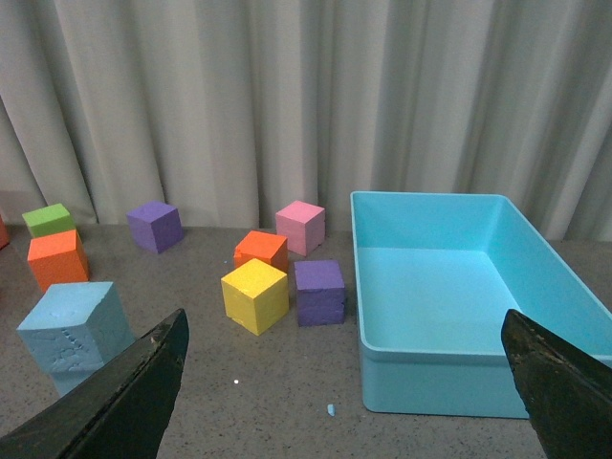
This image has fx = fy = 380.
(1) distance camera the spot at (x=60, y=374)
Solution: 35.6cm
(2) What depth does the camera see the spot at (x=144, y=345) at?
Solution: 8.2cm
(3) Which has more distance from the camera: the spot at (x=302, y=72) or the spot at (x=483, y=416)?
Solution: The spot at (x=302, y=72)
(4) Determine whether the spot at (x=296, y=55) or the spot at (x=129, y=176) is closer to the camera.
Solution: The spot at (x=296, y=55)
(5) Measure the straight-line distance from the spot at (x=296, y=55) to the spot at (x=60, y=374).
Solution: 49.2cm
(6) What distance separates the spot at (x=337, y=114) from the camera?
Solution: 64.7cm
